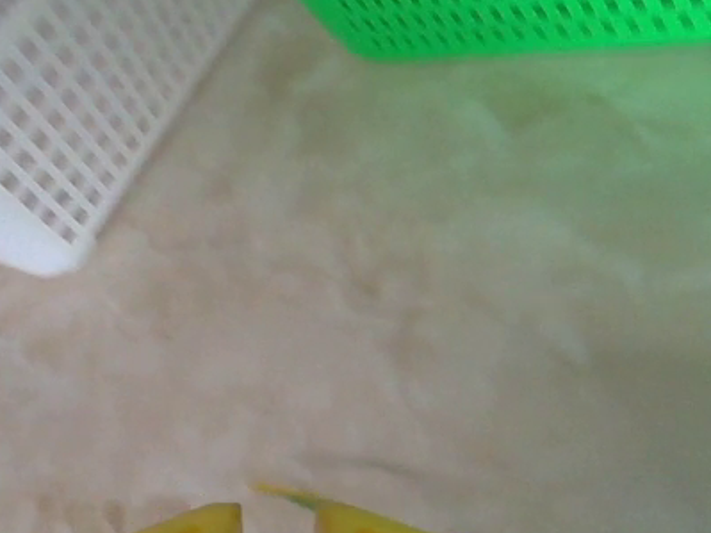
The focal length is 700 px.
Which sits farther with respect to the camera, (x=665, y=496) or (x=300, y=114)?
(x=300, y=114)

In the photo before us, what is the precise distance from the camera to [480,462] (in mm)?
191

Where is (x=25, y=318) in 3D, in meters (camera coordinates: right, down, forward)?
(-0.155, 0.024, 0.314)

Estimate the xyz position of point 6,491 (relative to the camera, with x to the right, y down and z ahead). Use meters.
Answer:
(-0.136, 0.088, 0.258)

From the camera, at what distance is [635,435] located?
17.9 centimetres

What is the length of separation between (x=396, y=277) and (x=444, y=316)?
0.079 ft

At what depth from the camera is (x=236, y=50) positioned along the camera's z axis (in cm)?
35.8

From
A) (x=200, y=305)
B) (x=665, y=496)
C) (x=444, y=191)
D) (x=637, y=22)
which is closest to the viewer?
(x=665, y=496)

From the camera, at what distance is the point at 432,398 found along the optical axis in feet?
0.680

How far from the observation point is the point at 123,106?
11.91 inches

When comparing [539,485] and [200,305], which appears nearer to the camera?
[539,485]

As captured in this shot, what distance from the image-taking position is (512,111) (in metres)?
0.256

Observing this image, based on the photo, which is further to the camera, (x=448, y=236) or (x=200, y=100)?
(x=200, y=100)

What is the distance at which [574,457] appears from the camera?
0.597ft

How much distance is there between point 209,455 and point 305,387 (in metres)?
0.040

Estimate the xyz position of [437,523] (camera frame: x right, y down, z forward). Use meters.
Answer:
(0.021, 0.067, 0.186)

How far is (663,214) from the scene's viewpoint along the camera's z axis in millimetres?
209

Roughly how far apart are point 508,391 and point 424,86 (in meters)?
0.135

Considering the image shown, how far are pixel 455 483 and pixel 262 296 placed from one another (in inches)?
4.01

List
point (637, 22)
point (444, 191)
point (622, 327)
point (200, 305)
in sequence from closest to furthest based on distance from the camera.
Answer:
point (622, 327), point (637, 22), point (444, 191), point (200, 305)

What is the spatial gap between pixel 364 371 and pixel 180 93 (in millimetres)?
186

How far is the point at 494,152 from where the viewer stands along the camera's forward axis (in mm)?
249

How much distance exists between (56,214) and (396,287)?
15.3cm
